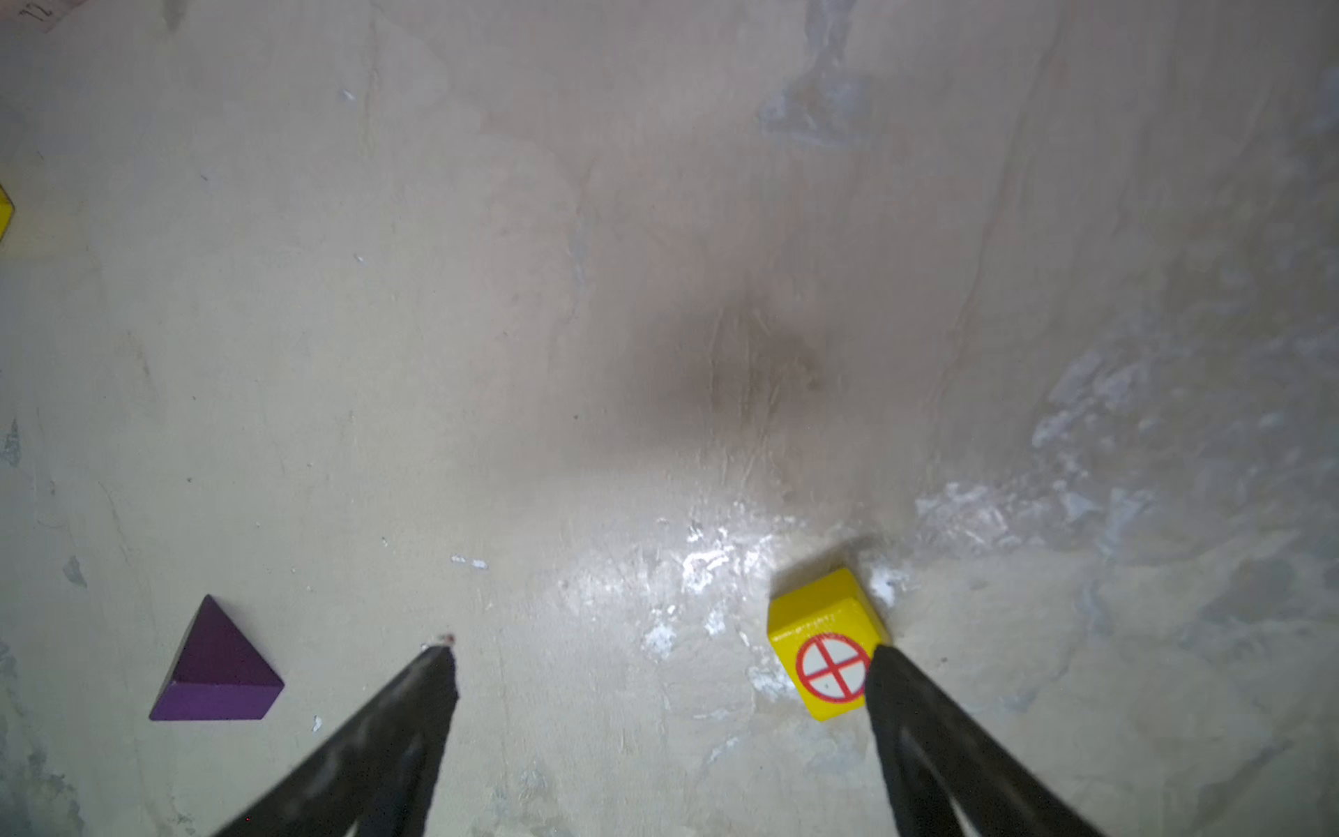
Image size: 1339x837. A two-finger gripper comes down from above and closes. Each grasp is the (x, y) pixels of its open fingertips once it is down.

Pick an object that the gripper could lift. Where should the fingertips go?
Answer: [[739, 631], [913, 624]]

